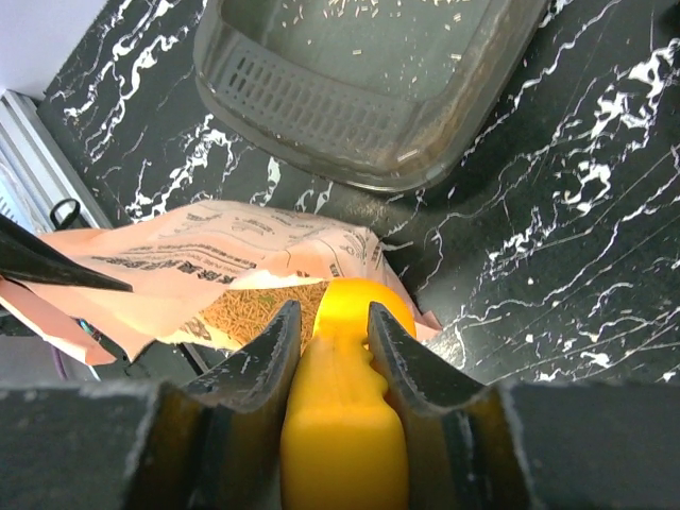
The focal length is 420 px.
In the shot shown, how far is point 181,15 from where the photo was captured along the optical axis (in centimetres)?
46.8

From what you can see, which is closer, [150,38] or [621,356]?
[621,356]

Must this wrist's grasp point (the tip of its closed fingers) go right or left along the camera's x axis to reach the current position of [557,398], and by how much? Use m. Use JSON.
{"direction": "right", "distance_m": 0.019}

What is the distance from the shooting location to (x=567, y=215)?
344mm

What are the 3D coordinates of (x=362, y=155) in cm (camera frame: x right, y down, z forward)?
(1.4, -7.8, 31.3)

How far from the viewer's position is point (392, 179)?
314mm

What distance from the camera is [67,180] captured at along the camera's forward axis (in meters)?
0.53

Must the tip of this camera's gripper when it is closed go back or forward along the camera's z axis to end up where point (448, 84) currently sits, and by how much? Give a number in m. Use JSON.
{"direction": "forward", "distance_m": 0.135}

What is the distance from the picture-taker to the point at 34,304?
0.15 metres

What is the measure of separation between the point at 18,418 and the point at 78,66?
0.63 metres

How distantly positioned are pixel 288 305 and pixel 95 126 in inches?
19.93

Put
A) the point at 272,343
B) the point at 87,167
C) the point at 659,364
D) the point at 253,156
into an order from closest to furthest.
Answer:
1. the point at 272,343
2. the point at 659,364
3. the point at 253,156
4. the point at 87,167

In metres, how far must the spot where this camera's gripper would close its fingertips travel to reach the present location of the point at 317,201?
0.28

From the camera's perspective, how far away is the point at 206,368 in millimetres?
475

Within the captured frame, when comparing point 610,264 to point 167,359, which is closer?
point 610,264

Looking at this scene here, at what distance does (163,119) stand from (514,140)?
38.2 cm

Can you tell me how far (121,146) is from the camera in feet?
1.64

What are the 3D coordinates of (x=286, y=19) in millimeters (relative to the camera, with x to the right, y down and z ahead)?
(-57, -238, 409)

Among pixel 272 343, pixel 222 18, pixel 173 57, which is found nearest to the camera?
pixel 272 343

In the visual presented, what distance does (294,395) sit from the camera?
0.09 m

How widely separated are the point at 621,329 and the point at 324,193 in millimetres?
284

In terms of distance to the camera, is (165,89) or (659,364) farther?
(165,89)

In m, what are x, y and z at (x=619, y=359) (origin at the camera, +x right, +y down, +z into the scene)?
(0.223, 0.081, 0.333)

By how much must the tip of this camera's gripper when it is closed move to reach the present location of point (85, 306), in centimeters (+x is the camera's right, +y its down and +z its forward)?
(-10.5, 0.0, 2.2)

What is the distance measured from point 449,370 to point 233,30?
0.36m

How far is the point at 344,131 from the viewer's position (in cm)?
31.9
